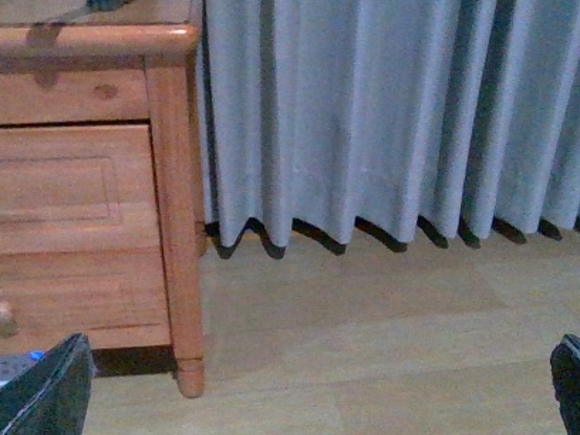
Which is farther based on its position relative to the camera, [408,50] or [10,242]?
[408,50]

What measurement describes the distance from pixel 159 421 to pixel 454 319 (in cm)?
52.7

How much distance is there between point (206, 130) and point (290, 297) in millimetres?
335

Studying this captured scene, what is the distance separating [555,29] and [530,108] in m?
0.136

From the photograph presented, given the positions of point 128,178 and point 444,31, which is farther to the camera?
point 444,31

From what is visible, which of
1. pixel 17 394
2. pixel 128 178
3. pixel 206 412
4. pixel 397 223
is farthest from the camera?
pixel 397 223

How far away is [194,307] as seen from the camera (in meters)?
0.672

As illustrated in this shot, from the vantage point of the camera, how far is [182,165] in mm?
580

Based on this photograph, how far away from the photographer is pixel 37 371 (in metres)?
0.086

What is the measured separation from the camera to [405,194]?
1028mm

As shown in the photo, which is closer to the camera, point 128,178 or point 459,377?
point 128,178

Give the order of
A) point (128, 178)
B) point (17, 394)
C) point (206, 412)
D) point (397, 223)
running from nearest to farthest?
point (17, 394), point (128, 178), point (206, 412), point (397, 223)

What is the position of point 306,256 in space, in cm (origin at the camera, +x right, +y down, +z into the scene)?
(3.2, 7.9, 114.3)

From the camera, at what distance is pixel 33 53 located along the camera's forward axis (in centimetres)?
50.2

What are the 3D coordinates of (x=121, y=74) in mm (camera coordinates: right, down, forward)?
(-160, -136, 535)

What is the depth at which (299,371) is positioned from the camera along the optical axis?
2.837ft

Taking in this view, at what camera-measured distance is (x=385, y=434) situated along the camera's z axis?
0.764m

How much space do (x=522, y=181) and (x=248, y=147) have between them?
0.515m

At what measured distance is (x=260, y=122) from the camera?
93.7 cm

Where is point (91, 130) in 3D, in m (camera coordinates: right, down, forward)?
(-0.199, -0.088, 0.564)

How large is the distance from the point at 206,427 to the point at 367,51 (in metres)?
0.614

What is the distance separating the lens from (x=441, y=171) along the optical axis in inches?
40.76

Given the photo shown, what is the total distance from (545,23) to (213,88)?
533mm
